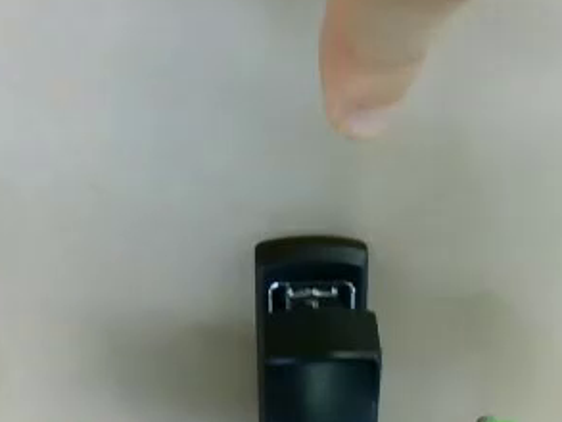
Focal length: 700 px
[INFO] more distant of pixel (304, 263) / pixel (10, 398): Pixel (10, 398).
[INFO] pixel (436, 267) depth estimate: 20.1 centimetres.
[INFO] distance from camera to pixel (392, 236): 19.9 centimetres.
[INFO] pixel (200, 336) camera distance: 21.3 centimetres.
